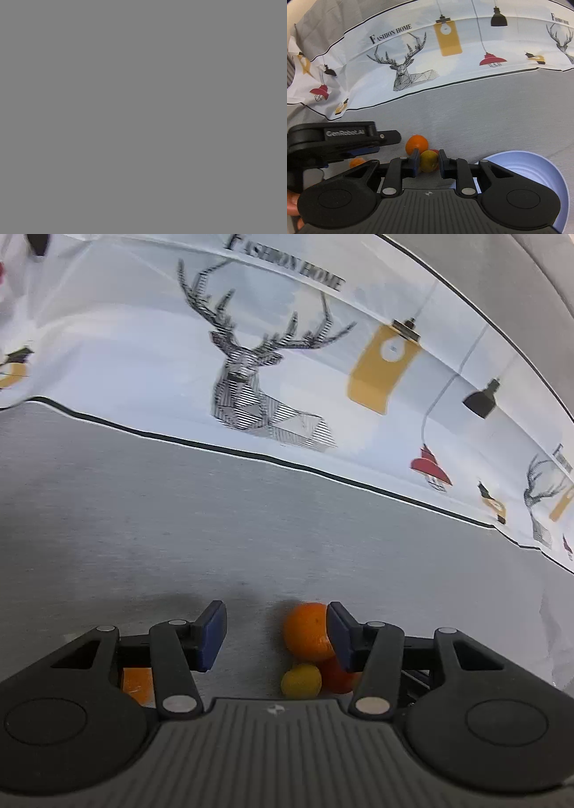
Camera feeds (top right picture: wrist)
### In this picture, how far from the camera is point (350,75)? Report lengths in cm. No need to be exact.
Roughly 40 centimetres

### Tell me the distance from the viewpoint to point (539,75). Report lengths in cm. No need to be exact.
Roughly 23 centimetres

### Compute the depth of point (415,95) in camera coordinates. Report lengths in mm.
Roughly 304 millimetres

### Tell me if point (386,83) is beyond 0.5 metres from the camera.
Nope

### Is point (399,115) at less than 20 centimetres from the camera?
Nope

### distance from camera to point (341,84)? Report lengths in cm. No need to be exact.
Roughly 41 centimetres

